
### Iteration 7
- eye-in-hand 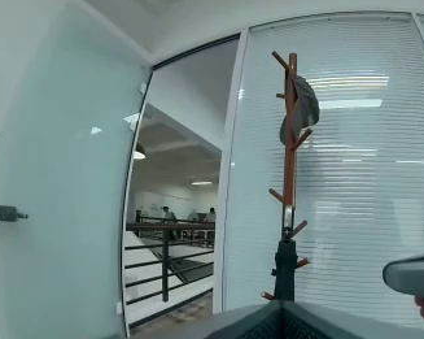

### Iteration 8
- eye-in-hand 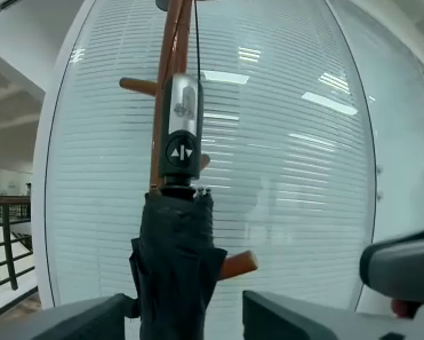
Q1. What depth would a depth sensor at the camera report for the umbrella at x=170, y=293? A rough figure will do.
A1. 0.08 m.

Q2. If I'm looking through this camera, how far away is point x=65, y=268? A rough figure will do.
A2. 0.32 m.

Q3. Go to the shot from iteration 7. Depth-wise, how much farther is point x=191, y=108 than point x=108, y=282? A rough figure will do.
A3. 1.21 m.

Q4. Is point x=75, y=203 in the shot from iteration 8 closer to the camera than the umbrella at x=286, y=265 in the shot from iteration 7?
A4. Yes.

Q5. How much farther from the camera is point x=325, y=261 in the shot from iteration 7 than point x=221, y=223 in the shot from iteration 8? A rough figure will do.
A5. 0.22 m.

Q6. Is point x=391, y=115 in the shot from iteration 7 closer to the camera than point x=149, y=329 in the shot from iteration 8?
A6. No.

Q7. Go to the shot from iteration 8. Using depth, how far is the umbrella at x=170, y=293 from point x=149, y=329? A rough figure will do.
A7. 0.04 m.

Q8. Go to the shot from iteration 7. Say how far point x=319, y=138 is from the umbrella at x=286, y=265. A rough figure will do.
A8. 0.61 m.

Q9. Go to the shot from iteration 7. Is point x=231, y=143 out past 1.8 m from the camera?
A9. No.

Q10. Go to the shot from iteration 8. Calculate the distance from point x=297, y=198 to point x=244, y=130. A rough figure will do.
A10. 0.24 m.

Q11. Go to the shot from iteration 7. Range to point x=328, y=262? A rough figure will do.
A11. 0.64 m.

